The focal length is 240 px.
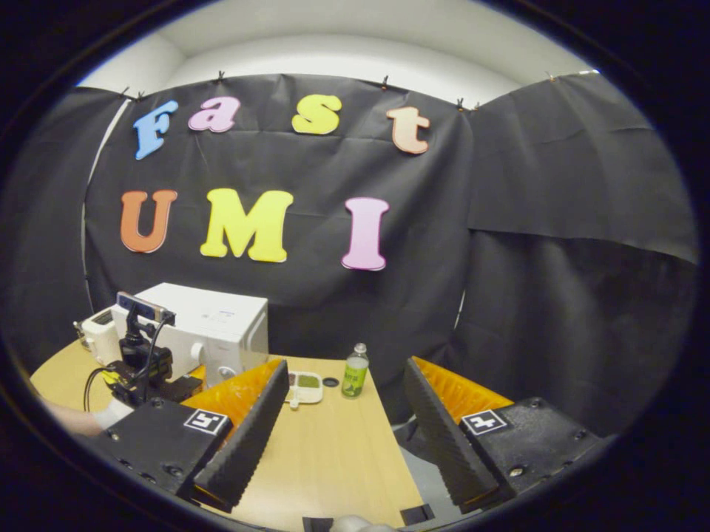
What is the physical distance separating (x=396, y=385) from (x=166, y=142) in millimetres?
1690

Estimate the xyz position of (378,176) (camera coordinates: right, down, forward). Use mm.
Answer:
(97, -410, 891)

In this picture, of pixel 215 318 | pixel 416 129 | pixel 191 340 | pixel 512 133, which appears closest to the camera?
pixel 191 340

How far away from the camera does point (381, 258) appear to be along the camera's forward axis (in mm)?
915

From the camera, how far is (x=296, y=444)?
0.375 meters

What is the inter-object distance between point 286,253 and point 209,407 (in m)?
0.837

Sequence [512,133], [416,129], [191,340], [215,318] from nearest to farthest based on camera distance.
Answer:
[191,340] < [215,318] < [512,133] < [416,129]

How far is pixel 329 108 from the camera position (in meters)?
0.812

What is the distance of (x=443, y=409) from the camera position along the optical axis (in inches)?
3.21

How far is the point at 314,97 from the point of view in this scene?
78.8 centimetres

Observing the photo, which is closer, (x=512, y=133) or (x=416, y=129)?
(x=512, y=133)

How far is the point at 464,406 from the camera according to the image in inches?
3.26

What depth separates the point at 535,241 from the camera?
60.8 cm

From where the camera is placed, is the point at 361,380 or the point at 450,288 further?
the point at 450,288

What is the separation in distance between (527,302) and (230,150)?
1262mm

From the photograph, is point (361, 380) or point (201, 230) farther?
point (201, 230)

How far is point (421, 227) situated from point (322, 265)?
436mm

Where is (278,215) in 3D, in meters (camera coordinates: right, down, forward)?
(-0.290, -0.222, 0.855)

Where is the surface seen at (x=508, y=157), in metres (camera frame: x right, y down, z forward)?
(0.598, -0.475, 0.682)

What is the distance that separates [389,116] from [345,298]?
92.3 cm

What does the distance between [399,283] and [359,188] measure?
1.493ft

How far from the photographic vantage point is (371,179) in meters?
0.890

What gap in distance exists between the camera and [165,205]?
718mm
